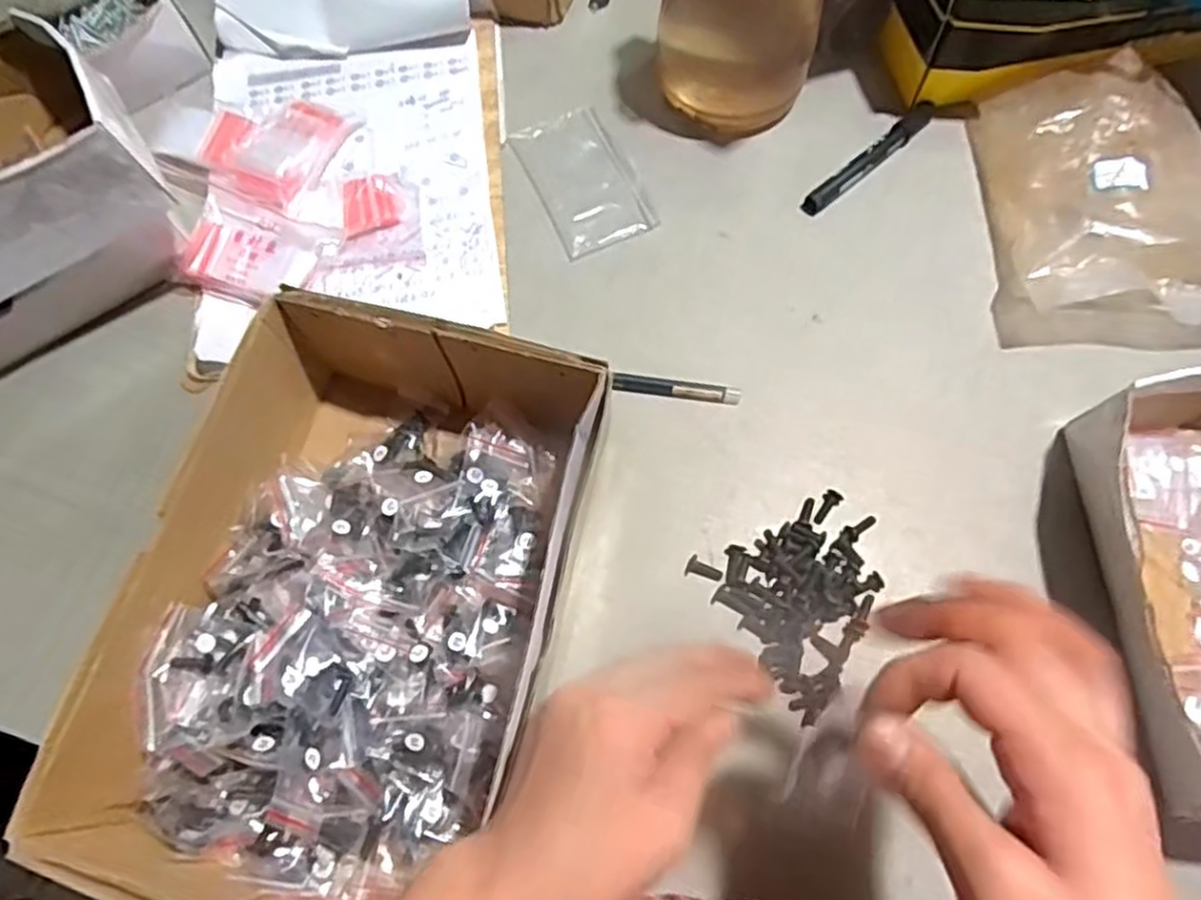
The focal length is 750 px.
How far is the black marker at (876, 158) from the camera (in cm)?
56.9
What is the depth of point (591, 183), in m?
0.569
